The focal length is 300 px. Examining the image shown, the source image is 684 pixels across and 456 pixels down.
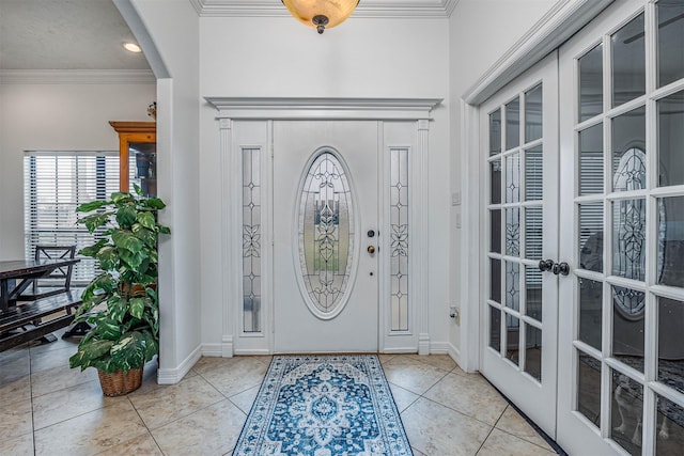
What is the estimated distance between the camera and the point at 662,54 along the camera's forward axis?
3.53 ft

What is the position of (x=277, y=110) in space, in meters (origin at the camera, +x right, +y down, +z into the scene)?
(-0.55, -1.00, 2.56)

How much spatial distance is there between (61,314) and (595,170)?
4.82m

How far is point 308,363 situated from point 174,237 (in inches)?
55.8

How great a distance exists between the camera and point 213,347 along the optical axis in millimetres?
2582

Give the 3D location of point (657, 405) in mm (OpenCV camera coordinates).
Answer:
(1139, 640, 1086)

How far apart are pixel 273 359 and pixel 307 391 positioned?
0.60 meters

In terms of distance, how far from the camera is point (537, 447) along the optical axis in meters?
1.53

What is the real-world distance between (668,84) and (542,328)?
120 cm

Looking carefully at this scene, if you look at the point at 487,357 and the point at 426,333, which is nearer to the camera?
the point at 487,357

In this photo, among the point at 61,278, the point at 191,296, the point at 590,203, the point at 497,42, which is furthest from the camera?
the point at 61,278

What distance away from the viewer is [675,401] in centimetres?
102

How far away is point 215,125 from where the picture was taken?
8.43ft

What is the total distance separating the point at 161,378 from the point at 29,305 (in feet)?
4.98

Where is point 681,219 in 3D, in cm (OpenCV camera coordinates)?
(115, -3, 102)

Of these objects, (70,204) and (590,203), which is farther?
(70,204)

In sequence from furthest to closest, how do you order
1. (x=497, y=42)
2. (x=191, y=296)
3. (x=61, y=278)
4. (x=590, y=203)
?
(x=61, y=278) > (x=191, y=296) > (x=497, y=42) > (x=590, y=203)

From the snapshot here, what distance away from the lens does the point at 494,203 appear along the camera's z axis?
6.98 ft

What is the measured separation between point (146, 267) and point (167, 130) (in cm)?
96

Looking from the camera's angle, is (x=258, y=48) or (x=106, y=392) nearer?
(x=106, y=392)

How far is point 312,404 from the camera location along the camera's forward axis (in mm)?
1896

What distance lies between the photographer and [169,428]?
1.68 metres

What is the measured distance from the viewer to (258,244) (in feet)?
8.62
